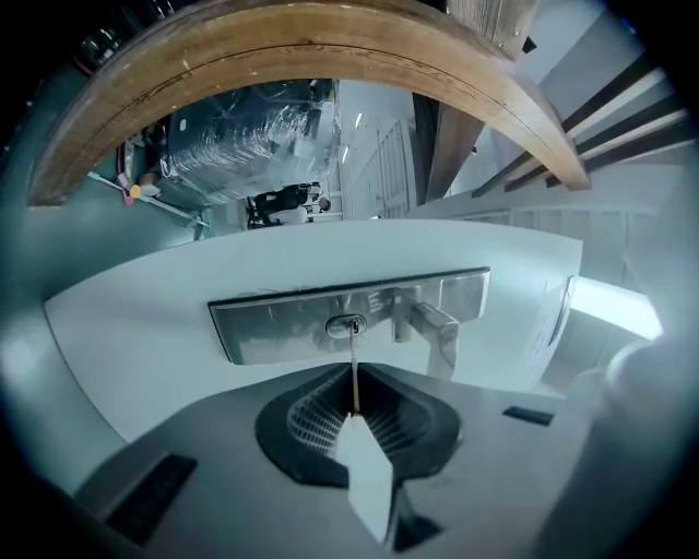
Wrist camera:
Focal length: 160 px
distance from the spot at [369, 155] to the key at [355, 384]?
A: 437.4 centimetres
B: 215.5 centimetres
A
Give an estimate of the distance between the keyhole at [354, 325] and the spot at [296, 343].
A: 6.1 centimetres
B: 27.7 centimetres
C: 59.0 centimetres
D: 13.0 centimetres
A
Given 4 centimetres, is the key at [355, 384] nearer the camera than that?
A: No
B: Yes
A
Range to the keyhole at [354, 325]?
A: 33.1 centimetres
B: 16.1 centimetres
B
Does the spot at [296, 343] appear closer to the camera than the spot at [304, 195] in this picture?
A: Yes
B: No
A
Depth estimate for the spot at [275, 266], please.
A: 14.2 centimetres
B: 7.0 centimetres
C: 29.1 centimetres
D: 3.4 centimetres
A
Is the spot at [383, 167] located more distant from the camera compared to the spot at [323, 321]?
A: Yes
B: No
A
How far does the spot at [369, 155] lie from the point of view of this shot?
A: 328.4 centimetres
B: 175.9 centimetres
A
